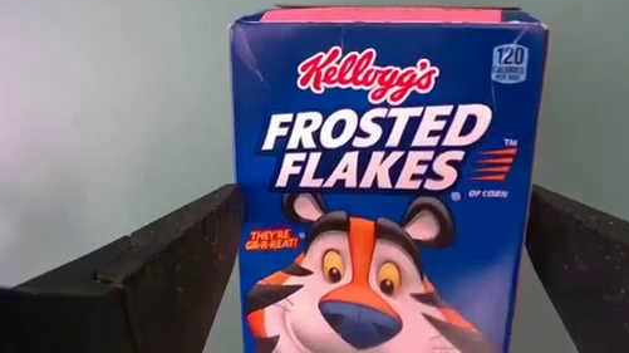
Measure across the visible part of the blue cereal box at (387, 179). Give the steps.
Physical size ≈ 6.8 cm
Edge pixels: (237, 179), (530, 179)
Size in pixels = 530 − 237 = 293 px
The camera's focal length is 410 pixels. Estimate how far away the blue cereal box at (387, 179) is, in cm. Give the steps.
Distance = focal length × physical size ÷ size in pixels = 410 × 6.8 ÷ 293 = 9.5 cm
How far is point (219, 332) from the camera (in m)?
0.164
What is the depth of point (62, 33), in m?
0.148
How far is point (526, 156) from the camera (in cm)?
9.0
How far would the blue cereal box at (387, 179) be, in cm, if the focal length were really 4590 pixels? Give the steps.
Distance = focal length × physical size ÷ size in pixels = 4590 × 6.8 ÷ 293 = 106.5 cm
